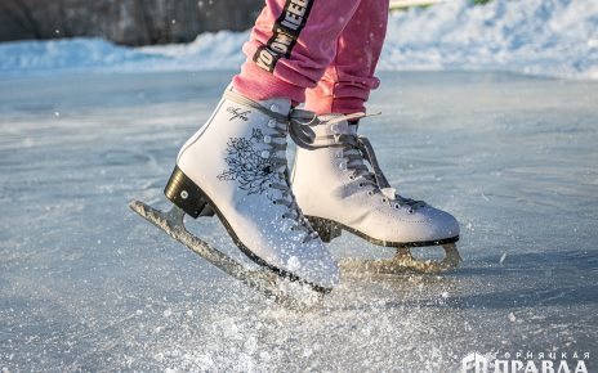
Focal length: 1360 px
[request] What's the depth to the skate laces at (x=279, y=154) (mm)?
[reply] 1787mm
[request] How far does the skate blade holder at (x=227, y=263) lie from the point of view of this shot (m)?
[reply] 1.746m
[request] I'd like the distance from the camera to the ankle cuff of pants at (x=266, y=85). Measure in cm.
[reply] 175.8cm
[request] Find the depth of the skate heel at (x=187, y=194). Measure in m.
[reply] 1.799m
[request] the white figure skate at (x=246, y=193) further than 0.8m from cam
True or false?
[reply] true
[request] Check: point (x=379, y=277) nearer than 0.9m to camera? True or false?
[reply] false
